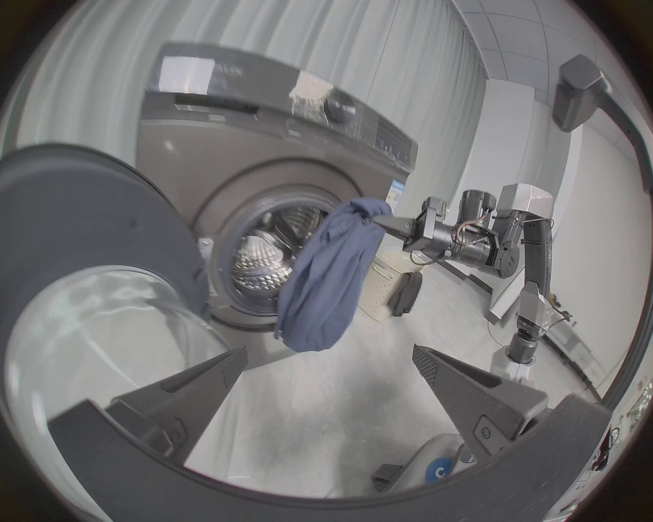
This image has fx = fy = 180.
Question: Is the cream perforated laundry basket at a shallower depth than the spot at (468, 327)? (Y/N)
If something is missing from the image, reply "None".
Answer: Y.

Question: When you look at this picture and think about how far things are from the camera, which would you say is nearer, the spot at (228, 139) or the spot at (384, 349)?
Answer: The nearer one is the spot at (228, 139).

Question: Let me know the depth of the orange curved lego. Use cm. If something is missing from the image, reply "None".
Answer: None

